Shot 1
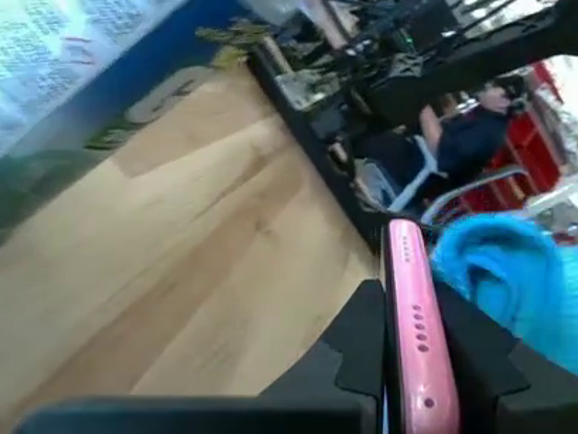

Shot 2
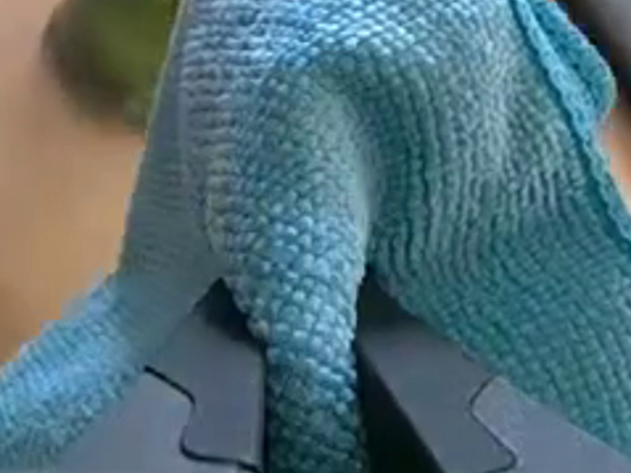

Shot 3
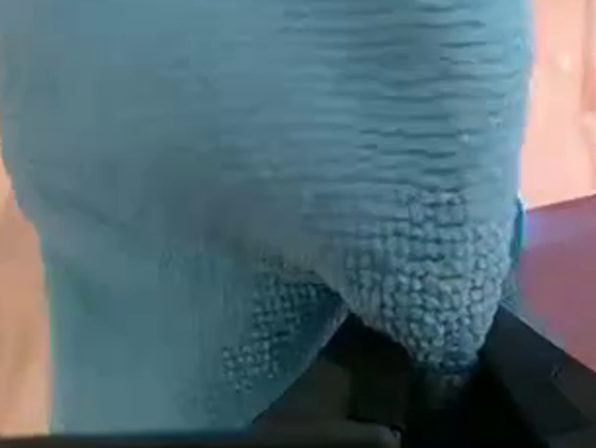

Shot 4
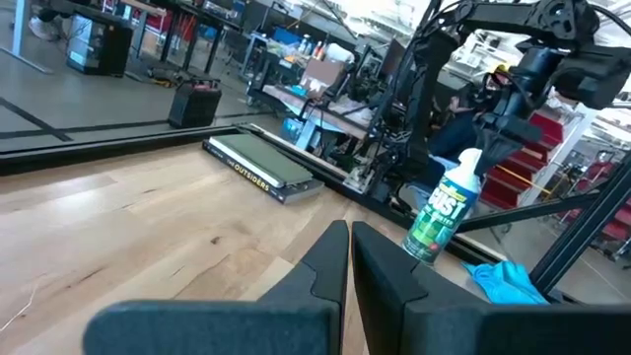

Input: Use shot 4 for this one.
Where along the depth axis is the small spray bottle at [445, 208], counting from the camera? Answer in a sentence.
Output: The small spray bottle at [445, 208] lies at roughly 22.2 in from the camera.
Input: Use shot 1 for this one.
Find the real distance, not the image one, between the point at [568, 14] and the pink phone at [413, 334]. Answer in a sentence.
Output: The vector from the point at [568, 14] to the pink phone at [413, 334] has a length of 18.0 in.
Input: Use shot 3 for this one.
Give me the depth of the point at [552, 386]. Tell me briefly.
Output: The point at [552, 386] sits 2.6 in from the camera.
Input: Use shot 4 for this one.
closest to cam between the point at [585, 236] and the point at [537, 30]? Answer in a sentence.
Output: Of the point at [537, 30] and the point at [585, 236], the one nearer the lens is the point at [537, 30].
